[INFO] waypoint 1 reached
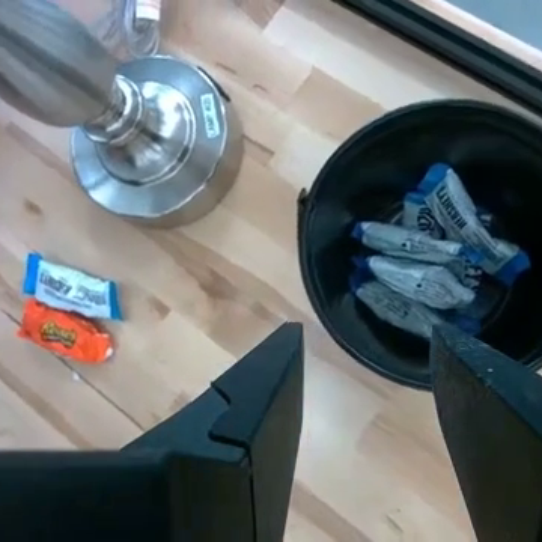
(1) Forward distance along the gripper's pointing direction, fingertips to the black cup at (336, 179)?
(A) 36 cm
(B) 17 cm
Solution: B
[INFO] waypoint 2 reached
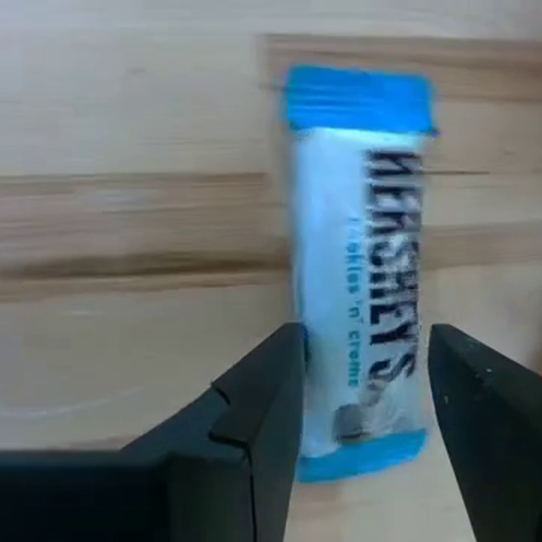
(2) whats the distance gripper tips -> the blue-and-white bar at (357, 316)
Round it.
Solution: 1 cm
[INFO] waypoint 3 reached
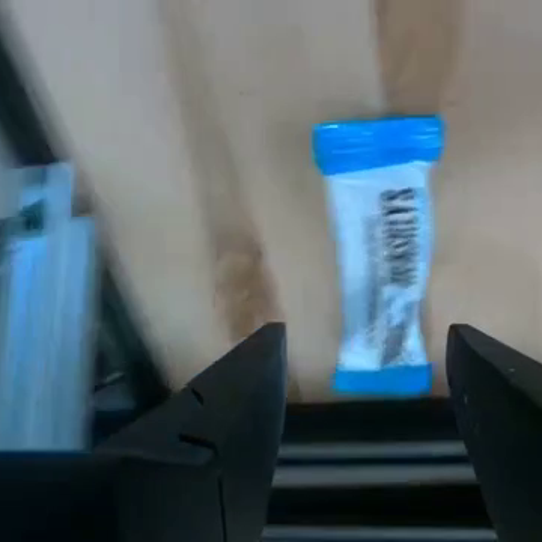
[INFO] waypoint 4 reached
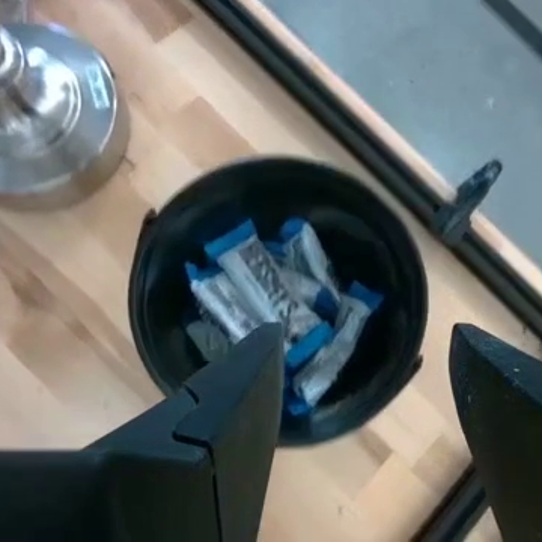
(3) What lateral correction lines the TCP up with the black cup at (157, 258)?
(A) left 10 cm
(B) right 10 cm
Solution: A
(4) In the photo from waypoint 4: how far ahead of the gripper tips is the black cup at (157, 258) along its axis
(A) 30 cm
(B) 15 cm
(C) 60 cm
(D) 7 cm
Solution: B
